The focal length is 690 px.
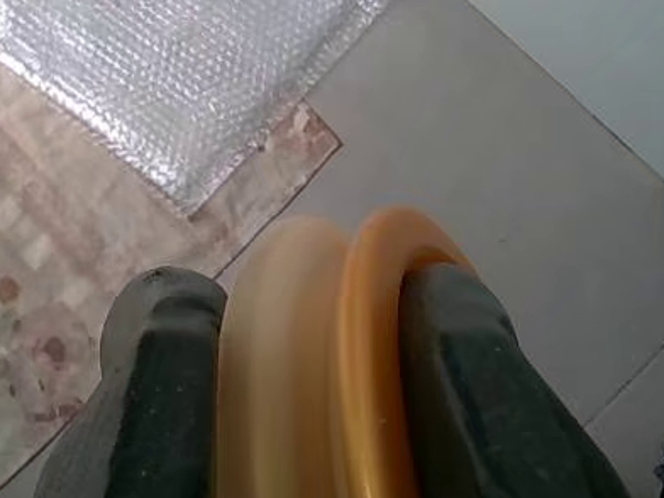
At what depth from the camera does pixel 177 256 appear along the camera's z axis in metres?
0.657

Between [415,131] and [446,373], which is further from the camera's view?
[415,131]

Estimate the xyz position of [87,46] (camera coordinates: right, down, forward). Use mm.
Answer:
(-239, -198, 651)

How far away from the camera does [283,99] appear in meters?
0.659

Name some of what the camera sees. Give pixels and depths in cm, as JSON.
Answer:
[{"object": "orange dish", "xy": [359, 422], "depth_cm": 7.0}]

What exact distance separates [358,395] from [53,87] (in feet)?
2.180

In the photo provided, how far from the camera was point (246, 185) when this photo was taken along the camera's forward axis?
0.658 m

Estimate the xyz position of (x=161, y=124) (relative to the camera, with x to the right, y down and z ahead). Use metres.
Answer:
(-0.165, -0.120, 0.654)

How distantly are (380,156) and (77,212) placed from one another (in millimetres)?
300

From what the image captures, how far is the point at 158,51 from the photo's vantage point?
65.3cm

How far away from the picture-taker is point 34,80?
0.650 meters

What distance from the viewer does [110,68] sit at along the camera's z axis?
65.2 centimetres

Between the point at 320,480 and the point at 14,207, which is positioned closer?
the point at 320,480

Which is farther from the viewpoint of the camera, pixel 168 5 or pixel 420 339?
pixel 168 5

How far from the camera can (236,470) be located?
2.85 inches

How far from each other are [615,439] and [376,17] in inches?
18.18

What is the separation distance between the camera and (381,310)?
8.2cm

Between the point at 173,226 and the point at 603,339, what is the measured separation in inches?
16.75
